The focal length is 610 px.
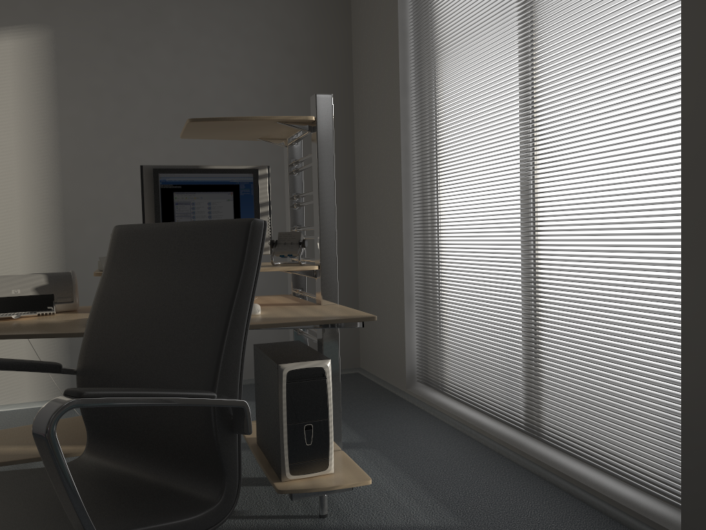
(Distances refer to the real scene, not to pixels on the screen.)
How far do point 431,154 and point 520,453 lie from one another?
1804 millimetres

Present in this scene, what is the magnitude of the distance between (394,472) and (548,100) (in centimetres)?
168

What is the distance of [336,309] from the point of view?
2.27 metres

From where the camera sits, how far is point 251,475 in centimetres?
260

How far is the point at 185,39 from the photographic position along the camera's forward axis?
13.2ft

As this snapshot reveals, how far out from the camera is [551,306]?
2.54 meters

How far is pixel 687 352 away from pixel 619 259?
56 cm

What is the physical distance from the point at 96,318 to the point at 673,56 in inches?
73.7

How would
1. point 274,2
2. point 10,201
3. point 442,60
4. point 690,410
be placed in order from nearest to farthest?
point 690,410, point 442,60, point 10,201, point 274,2

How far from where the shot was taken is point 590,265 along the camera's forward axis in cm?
232

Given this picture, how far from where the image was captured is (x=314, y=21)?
431 centimetres

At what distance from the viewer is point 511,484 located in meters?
2.43

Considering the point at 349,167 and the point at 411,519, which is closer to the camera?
the point at 411,519

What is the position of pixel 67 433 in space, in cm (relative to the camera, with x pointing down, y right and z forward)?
(64, -108, 233)

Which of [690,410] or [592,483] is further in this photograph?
[592,483]

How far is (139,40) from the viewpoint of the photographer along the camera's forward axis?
3914 mm

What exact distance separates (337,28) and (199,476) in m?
3.79

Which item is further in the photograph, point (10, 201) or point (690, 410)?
point (10, 201)

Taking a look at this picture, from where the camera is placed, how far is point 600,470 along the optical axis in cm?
229

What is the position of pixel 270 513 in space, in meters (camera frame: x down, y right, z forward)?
(0.91, -0.30, 2.23)

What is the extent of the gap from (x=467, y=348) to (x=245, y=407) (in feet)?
7.11

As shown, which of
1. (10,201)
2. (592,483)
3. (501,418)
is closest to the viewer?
(592,483)

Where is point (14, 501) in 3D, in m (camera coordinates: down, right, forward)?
(0.43, -0.62, 1.11)
